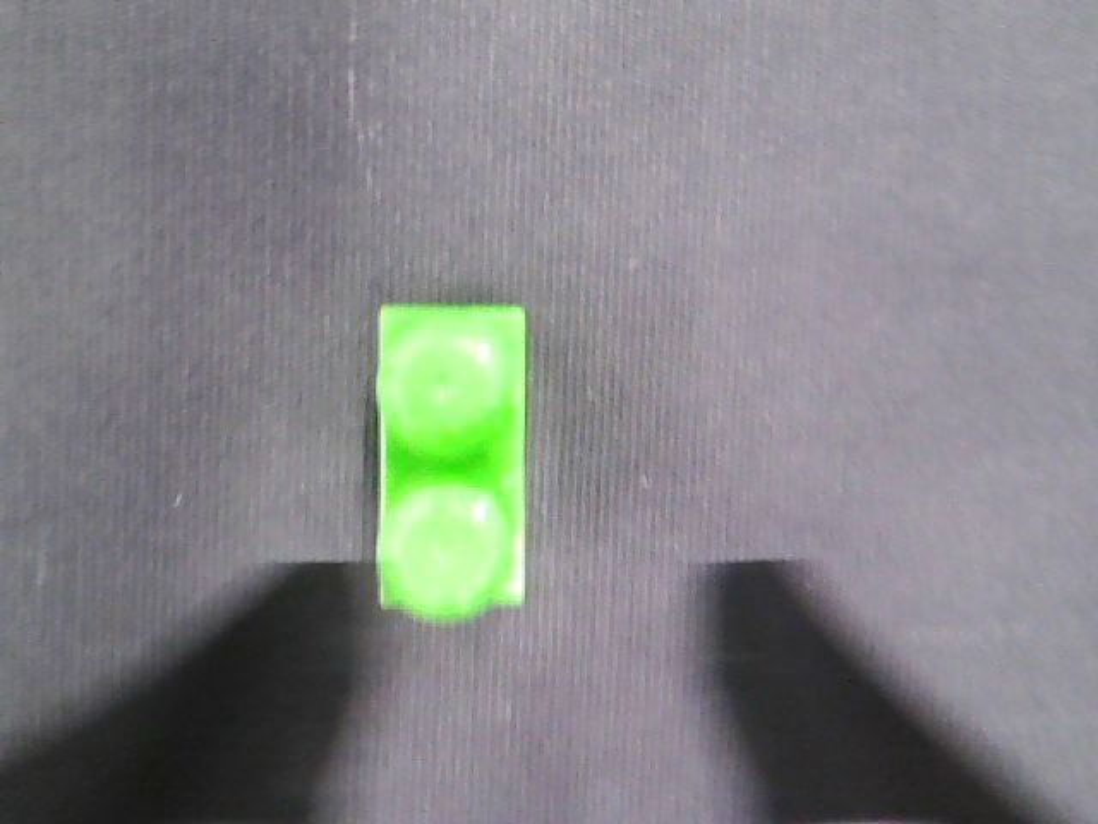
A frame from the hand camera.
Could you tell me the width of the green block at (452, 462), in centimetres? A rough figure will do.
Roughly 3 cm.
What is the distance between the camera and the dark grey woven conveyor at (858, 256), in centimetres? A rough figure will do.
Roughly 21 cm.
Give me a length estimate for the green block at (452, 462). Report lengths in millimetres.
Roughly 64 mm.
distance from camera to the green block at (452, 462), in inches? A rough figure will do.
Roughly 7 in.
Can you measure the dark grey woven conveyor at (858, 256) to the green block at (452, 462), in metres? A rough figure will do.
Roughly 0.11 m.
